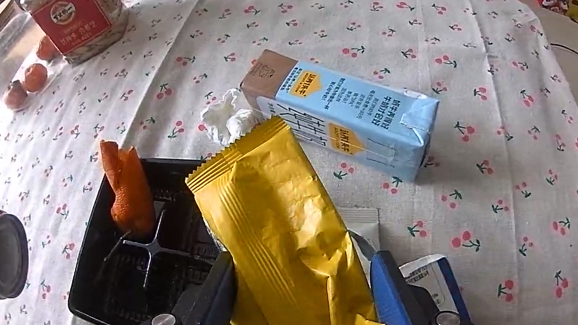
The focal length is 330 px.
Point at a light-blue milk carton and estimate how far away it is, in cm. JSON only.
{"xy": [347, 116], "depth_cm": 17.3}
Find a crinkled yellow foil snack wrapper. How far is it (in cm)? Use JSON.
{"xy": [299, 281], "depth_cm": 10.9}
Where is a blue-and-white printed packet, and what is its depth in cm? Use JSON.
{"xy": [437, 281], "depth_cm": 14.4}
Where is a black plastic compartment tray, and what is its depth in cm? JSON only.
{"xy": [135, 270], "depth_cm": 19.5}
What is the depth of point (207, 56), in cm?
28.1
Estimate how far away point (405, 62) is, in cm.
24.8
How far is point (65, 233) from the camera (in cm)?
21.0
